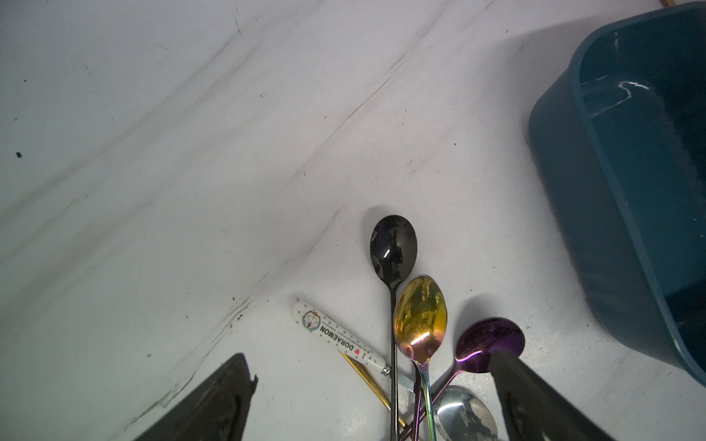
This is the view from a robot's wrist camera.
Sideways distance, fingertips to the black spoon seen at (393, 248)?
It's 0.02 meters to the right.
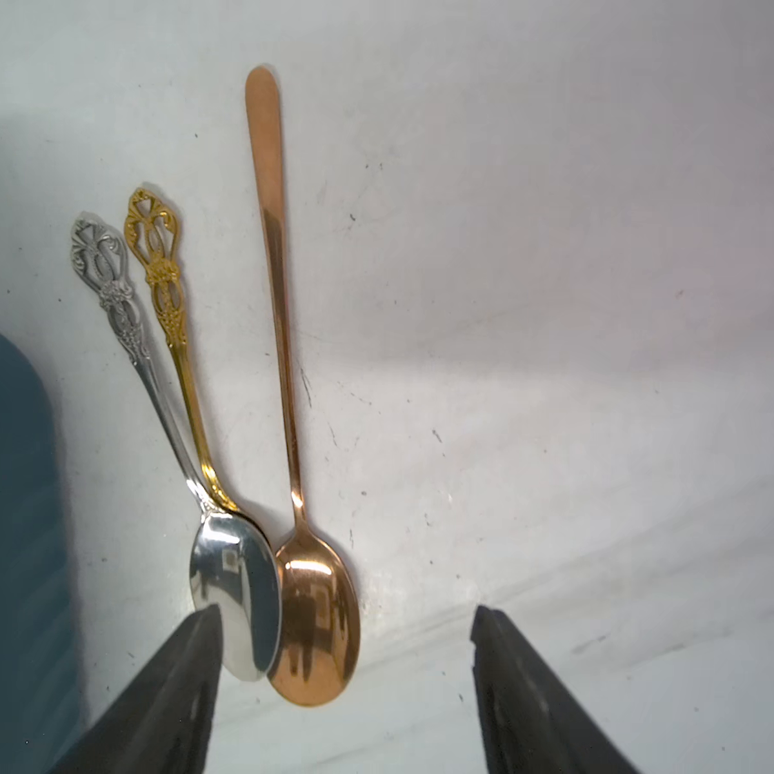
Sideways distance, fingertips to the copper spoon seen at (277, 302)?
It's 0.03 meters to the left.
